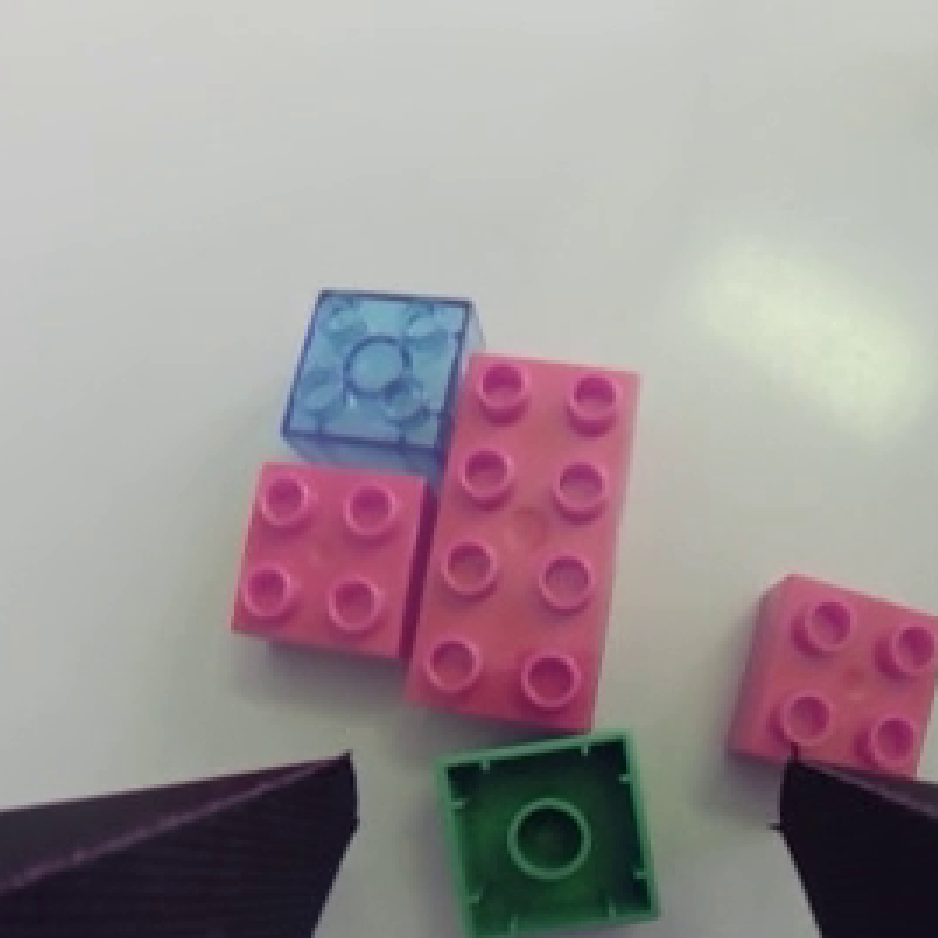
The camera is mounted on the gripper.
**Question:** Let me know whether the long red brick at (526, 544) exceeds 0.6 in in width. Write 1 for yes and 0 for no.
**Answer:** 1

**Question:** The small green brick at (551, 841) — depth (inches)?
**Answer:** approx. 5 in

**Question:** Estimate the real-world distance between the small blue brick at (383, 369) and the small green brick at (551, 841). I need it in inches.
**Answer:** approx. 3 in

